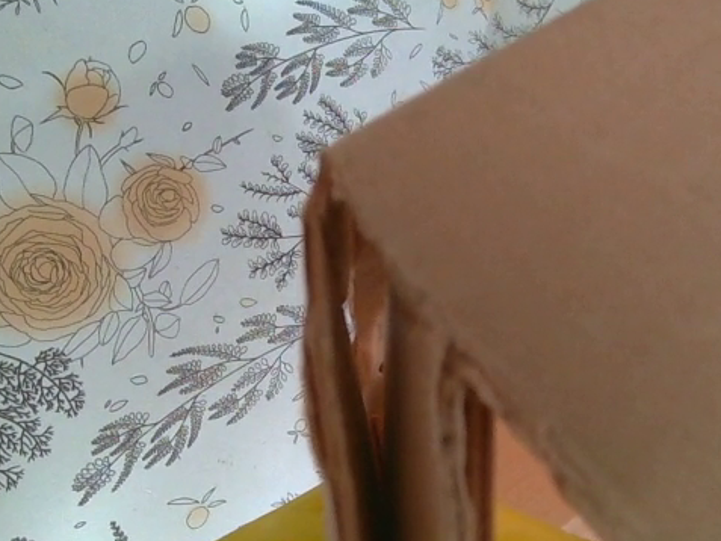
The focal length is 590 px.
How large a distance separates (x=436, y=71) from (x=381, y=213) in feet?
0.774

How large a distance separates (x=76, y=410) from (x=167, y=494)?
4.6 cm

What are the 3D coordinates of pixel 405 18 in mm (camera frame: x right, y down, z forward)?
(21, -115, 272)

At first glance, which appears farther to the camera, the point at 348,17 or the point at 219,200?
the point at 348,17

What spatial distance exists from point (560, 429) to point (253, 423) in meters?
0.190

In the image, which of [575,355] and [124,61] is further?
[124,61]

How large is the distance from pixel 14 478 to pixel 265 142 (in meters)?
0.140

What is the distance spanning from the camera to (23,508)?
0.182 metres

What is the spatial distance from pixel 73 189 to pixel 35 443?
0.260ft

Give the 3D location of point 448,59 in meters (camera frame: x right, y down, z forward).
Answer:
(0.043, -0.103, 0.290)

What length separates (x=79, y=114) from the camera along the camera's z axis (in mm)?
188

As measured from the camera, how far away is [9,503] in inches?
7.06

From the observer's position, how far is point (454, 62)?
0.962ft

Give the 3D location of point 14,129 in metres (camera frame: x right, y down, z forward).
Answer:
(-0.101, -0.041, 0.177)

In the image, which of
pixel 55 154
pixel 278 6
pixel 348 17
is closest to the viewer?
pixel 55 154

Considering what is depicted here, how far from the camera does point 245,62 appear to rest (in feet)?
0.730

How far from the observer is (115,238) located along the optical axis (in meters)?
0.196

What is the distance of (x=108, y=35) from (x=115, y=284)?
7.9 centimetres

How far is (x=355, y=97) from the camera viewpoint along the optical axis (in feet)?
0.839

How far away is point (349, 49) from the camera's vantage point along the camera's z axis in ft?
0.827

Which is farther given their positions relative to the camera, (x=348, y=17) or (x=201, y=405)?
(x=348, y=17)

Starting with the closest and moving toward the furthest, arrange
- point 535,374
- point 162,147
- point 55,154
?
1. point 535,374
2. point 55,154
3. point 162,147

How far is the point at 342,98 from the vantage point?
9.88 inches
